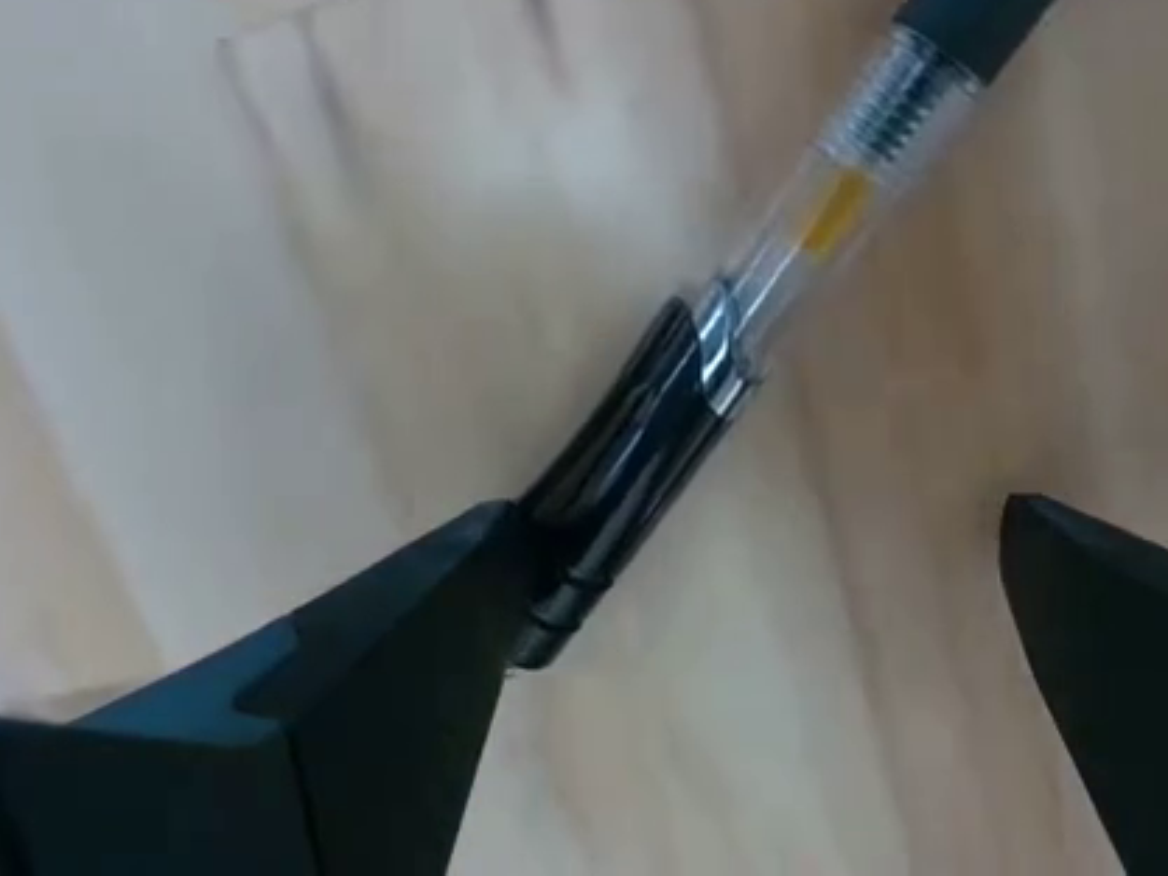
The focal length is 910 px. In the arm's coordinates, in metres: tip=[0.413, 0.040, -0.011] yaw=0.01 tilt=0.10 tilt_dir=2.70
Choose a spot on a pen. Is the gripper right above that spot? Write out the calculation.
Pen: pixel (743, 328)
Where the gripper would land: (753, 540)
Error right in the image ≈ -0.002 m
Error up in the image ≈ 0.029 m
Image right, in the arm's axes = (cos(yaw), sin(yaw)) = (cos(0.01), sin(0.01)) = (1.000, 0.010)
Image up, in the arm's axes = (-sin(yaw), cos(yaw)) = (-0.010, 1.000)
Move = error right × image right + error up × image up = -0.002 × (1.000, 0.010) + 0.029 × (-0.010, 1.000) = (-0.002, 0.029) m
New position = tip + move = (0.413, 0.040) + (-0.002, 0.029) = (0.411, 0.069) m
Distance to move = √((-0.002)² + 0.029²) = 0.029 m
Lined up (within 0.02 m)? 0.029 ≥ 0.02, so no
